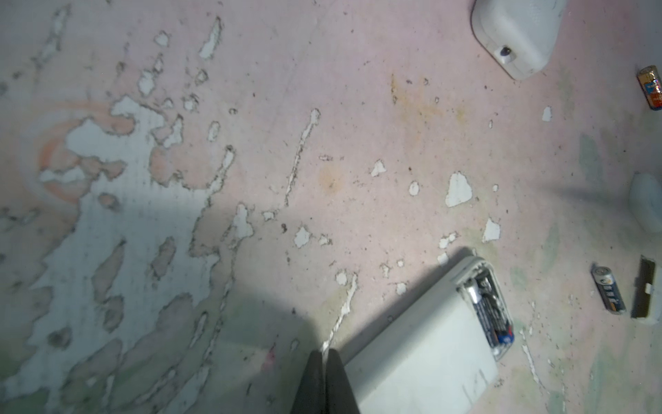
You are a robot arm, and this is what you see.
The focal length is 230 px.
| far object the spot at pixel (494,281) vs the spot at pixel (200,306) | the spot at pixel (494,281) |
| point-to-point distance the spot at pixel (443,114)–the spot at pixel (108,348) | 17.5 cm |
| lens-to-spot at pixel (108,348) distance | 7.6 cm |
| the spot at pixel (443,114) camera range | 12.8 cm |
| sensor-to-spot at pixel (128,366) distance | 7.8 cm |
